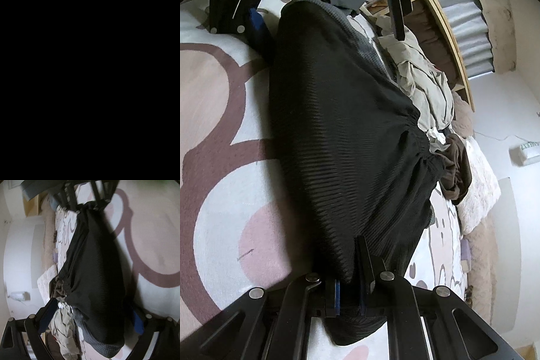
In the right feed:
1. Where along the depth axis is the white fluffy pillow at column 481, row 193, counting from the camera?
71.8 cm
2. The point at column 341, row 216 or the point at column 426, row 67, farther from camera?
The point at column 426, row 67
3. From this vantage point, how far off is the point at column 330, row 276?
7.6 cm
